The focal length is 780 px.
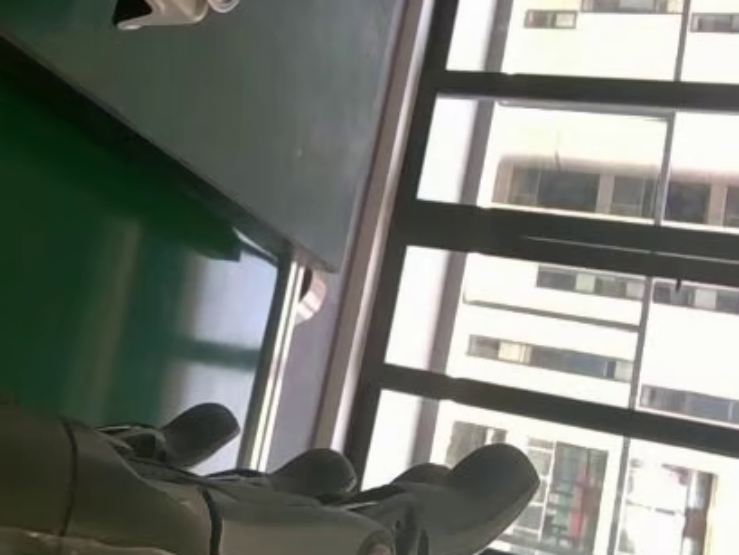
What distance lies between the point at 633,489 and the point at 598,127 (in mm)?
1092

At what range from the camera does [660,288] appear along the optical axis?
229.1 centimetres

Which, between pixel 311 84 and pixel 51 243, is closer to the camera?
pixel 51 243

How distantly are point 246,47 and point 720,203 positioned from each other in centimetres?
210.5

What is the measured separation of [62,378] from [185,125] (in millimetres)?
163

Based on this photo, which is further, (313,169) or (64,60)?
(313,169)

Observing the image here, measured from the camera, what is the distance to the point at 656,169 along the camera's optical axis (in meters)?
2.38

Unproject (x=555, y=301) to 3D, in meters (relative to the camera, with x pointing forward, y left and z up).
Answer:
(2.379, -0.555, -0.070)

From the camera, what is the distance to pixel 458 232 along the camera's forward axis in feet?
8.32

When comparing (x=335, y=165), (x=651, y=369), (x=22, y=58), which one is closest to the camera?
(x=22, y=58)

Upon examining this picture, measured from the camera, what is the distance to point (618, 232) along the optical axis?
2.37m

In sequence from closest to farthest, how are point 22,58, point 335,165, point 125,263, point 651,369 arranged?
point 22,58 < point 125,263 < point 335,165 < point 651,369

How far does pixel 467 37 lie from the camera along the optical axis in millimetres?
2719

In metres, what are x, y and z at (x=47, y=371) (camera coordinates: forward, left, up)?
(0.427, 0.181, -0.053)

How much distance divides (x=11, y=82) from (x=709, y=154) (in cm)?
232.0

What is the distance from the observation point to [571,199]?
2450 mm

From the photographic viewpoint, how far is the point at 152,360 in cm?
52.3

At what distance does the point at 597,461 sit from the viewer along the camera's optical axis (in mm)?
2220

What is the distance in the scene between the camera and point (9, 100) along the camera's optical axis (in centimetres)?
36.5

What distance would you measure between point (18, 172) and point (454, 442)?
6.874 feet

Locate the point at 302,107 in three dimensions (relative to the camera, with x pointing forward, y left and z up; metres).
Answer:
(0.585, 0.051, 0.128)

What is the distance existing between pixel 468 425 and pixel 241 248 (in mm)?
1845

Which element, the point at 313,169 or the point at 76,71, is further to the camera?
the point at 313,169
